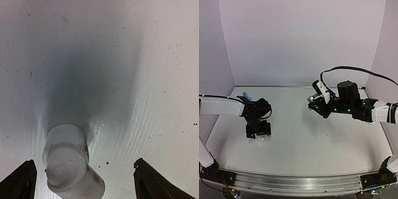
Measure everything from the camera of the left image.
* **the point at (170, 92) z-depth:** 131 mm.
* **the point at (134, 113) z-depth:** 130 mm.
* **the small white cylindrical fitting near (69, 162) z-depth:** 82 mm.
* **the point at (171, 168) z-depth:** 170 mm.
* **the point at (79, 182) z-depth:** 78 mm.
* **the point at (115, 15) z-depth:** 101 mm.
